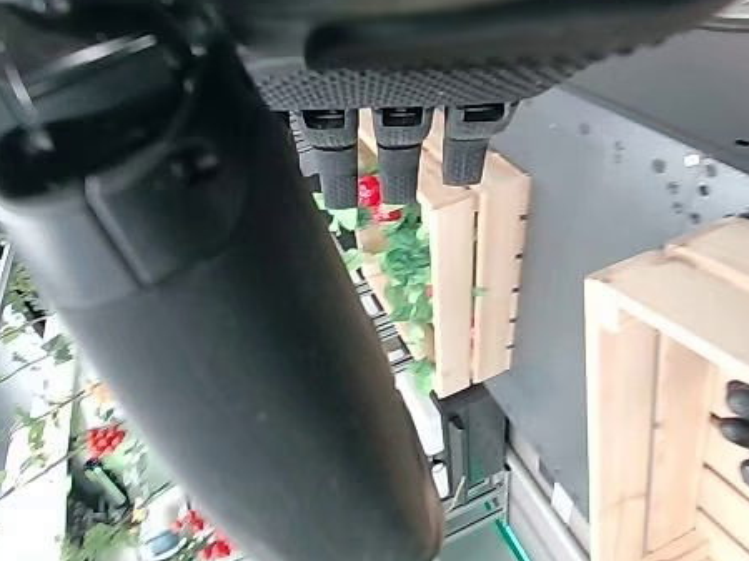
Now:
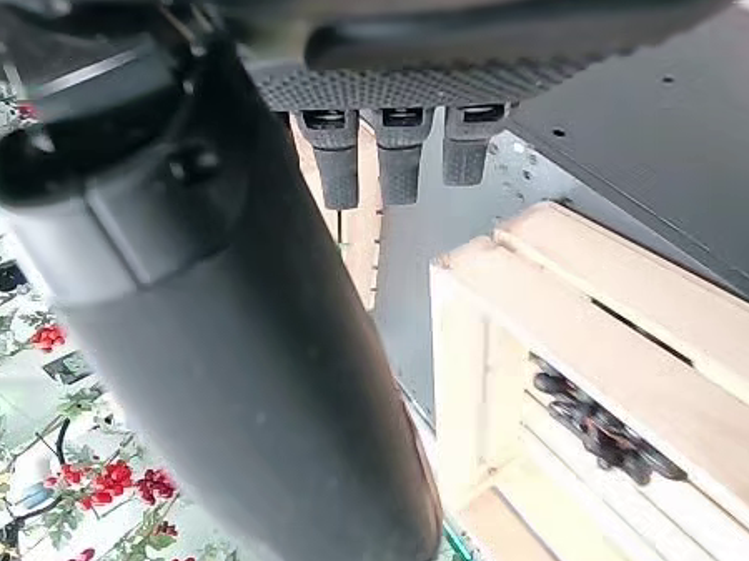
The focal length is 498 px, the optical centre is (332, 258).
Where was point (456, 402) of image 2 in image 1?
[614, 465]
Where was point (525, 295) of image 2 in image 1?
[715, 315]
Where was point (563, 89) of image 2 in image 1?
[741, 95]
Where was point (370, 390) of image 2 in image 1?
on the gripper
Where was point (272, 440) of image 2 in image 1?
on the gripper
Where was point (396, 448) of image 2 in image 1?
on the gripper
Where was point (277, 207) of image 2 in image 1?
on the gripper
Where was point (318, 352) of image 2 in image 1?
on the gripper
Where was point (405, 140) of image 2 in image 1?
on the gripper
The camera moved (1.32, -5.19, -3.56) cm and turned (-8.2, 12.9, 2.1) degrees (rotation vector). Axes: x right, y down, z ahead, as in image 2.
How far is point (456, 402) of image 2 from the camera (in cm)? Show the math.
Same point in image 1: (614, 465)
Lens distortion: small
With the camera's turn undone = (614, 465) rotated by (8.2, -12.9, -2.1) degrees = (477, 364)
Parallax in y = 364 - 402 = -38 px
Pixels from centre = 364 - 258 = 106 px
Depth = (focal length × move down - pixels from centre × move ahead) / parallax = (498 × (-5.19) - 106 × (-3.56)) / (-38) = (-2584.62 - (-377.36)) / (-38) = -2207.26 / (-38) = 58.1 cm
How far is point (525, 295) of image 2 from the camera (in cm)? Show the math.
Same point in image 1: (715, 315)
Lens distortion: small
With the camera's turn undone = (715, 315) rotated by (8.2, -12.9, -2.1) degrees = (560, 230)
Parallax in y = 230 - 295 = -65 px
Pixels from centre = 230 - 258 = -28 px
Depth = (focal length × move down - pixels from centre × move ahead) / parallax = (498 × (-5.19) - (-28) × (-3.56)) / (-65) = (-2584.62 - 99.68) / (-65) = -2684.3 / (-65) = 41.3 cm
